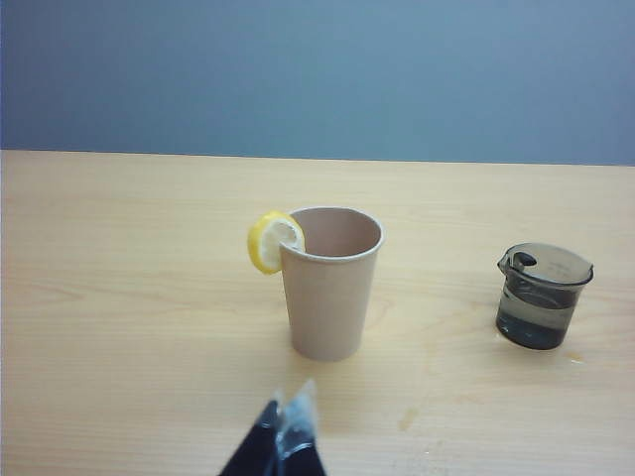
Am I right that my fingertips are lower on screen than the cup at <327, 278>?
yes
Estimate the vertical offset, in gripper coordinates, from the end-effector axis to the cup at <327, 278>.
down: 76 mm
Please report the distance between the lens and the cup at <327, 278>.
276 mm
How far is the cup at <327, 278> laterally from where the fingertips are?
right: 9 mm
